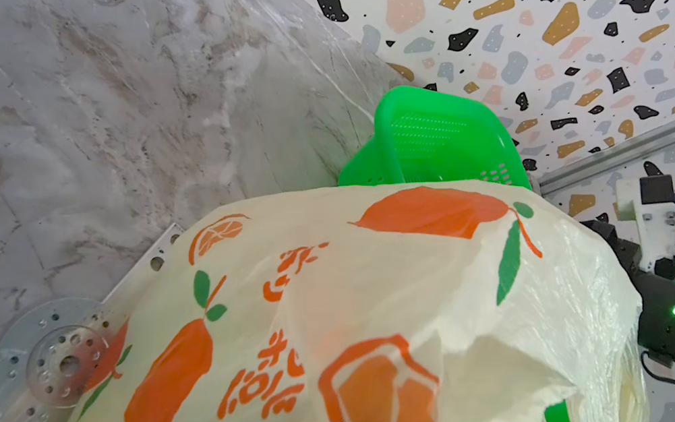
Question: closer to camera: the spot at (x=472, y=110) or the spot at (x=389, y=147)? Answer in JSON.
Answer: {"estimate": "spot at (x=389, y=147)"}

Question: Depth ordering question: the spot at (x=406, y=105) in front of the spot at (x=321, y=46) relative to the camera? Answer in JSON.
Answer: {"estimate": true}

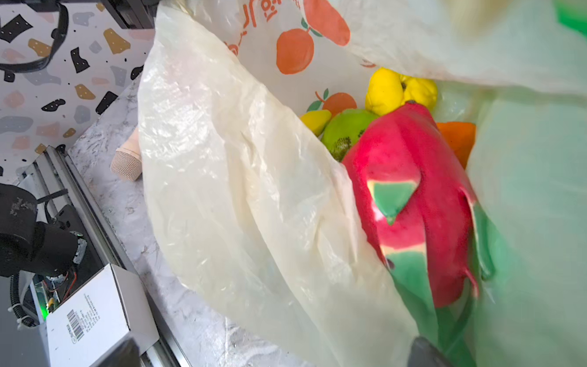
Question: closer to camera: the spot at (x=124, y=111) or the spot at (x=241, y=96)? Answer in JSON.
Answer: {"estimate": "spot at (x=241, y=96)"}

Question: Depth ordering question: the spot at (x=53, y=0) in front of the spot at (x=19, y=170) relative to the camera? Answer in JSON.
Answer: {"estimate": true}

